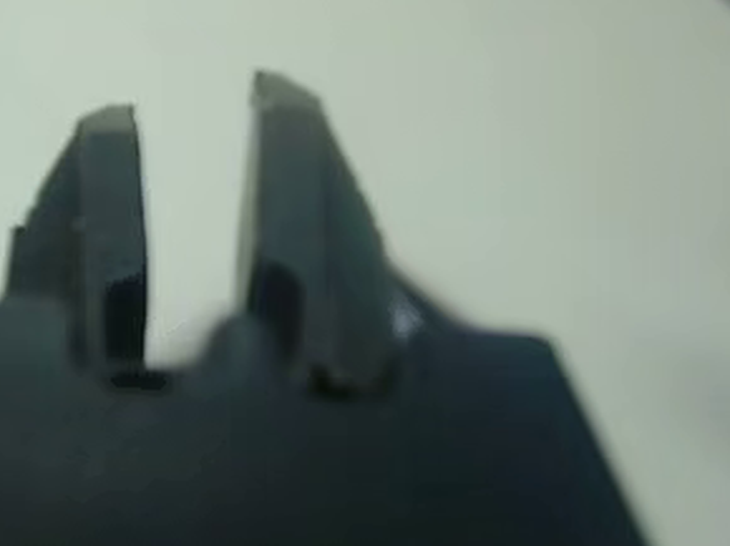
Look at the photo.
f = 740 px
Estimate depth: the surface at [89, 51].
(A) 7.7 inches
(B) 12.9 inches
B
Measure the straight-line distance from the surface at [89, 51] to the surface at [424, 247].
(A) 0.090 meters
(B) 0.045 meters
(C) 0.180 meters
C
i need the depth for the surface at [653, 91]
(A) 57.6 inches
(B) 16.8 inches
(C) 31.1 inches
B
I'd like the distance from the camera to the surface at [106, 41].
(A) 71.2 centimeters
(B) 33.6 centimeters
B
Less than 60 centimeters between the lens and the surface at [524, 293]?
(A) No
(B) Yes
B
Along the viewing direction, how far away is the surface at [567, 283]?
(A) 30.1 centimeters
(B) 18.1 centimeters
A
